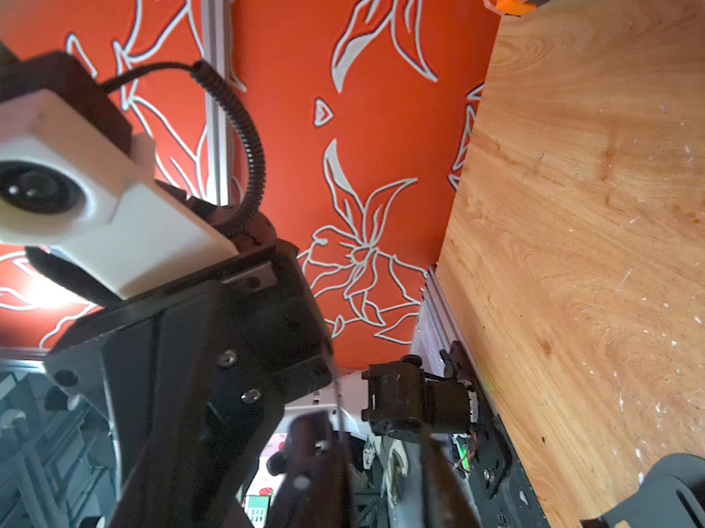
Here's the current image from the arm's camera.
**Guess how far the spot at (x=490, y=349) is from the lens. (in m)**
Close to 0.441 metres.

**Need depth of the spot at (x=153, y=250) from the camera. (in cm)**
The spot at (x=153, y=250) sits about 14.7 centimetres away.

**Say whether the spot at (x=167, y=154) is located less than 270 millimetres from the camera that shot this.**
nope

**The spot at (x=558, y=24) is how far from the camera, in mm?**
Maybe 356 millimetres.

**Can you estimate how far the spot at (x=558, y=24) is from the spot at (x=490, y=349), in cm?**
I'd say 36.2 centimetres.

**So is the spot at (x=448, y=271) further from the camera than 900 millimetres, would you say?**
nope

